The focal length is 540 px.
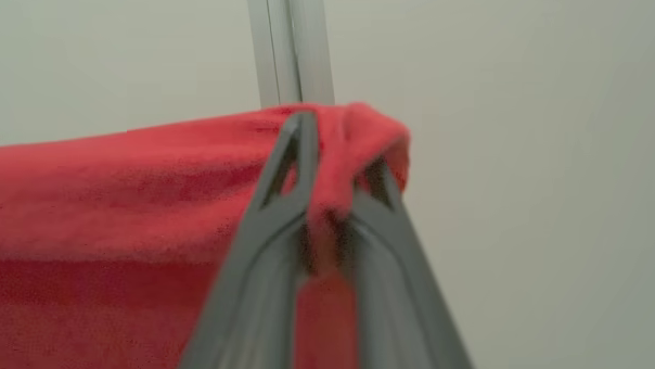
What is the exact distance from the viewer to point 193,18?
0.469 metres

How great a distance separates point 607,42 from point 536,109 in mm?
72

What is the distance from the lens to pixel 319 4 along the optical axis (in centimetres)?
43.9

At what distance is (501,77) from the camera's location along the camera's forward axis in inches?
16.33

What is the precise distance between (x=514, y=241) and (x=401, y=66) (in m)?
0.172

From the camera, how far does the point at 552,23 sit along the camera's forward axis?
39.4 centimetres

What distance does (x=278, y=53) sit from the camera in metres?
0.463

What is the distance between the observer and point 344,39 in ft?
1.445

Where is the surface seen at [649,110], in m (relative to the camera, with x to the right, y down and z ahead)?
(0.243, -0.056, 0.393)

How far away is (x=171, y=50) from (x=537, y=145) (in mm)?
331

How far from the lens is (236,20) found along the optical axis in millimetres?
461

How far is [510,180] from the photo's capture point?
43.7cm

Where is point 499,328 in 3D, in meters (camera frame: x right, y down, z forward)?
(0.148, 0.122, 0.478)

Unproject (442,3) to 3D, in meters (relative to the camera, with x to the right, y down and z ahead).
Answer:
(0.093, -0.145, 0.411)

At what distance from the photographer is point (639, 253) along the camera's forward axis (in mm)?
424
